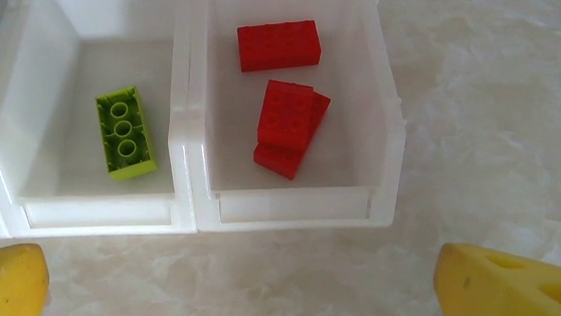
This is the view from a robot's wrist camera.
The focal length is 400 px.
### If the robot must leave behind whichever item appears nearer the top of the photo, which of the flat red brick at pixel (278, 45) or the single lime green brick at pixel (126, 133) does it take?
the single lime green brick

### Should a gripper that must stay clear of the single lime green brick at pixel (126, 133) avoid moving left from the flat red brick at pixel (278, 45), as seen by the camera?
yes

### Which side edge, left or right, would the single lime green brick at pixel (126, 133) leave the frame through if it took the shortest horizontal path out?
left

